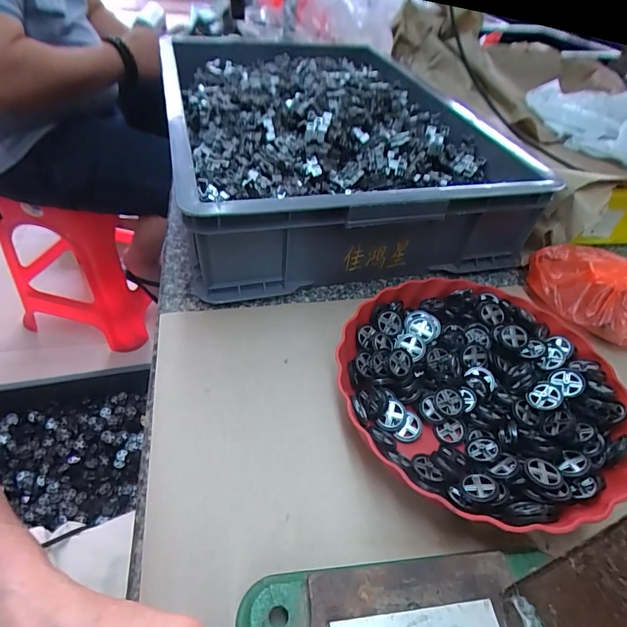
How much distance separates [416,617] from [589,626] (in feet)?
0.590

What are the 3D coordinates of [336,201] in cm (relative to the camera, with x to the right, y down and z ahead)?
(2.2, -10.5, 39.2)

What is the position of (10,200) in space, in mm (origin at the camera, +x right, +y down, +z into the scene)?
(-706, -264, 970)

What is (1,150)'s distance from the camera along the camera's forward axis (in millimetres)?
838

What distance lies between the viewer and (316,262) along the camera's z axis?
0.463 metres

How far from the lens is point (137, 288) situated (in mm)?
1240

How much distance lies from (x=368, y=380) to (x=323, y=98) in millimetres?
462

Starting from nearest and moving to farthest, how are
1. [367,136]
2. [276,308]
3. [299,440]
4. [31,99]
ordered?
[299,440] → [276,308] → [367,136] → [31,99]

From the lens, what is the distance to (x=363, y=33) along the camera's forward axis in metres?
0.989

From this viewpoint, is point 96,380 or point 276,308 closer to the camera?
point 276,308

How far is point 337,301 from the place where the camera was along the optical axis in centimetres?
48.1

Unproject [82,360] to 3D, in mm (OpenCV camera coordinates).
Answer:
(-700, 143, 1262)

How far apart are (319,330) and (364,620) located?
0.264 metres

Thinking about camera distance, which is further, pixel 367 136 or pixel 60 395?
pixel 60 395

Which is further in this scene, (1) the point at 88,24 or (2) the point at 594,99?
(1) the point at 88,24

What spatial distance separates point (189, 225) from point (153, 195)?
2.196 feet

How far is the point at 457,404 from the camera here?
14.56 inches

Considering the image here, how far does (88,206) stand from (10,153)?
0.565 ft

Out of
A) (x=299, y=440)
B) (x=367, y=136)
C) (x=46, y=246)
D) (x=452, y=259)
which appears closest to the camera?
(x=299, y=440)

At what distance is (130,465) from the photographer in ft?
3.294

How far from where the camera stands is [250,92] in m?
0.611

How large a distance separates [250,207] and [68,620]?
30.7 cm

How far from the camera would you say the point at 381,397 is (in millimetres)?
364
